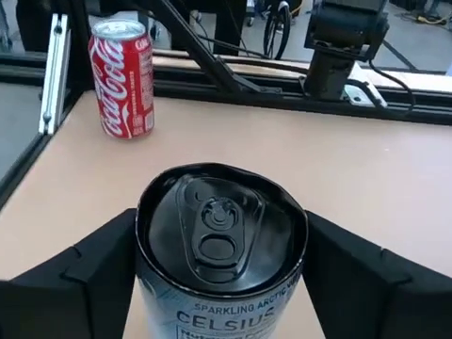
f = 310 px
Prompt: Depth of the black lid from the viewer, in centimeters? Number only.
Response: 9.2

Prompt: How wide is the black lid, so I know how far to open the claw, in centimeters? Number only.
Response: 5.0

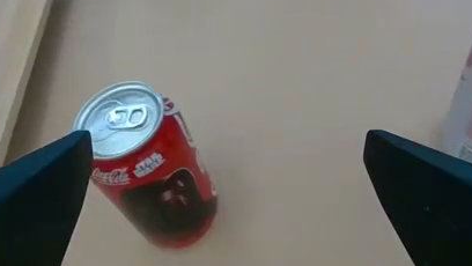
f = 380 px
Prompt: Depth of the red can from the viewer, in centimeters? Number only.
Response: 21.0

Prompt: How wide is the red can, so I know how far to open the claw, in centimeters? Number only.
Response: 6.1

